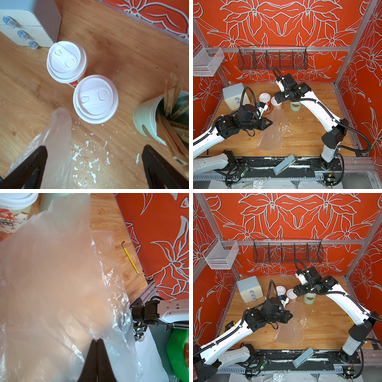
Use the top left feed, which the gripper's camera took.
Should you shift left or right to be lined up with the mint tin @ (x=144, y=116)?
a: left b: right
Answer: b
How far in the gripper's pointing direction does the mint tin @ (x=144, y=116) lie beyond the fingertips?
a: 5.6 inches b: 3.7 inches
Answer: a
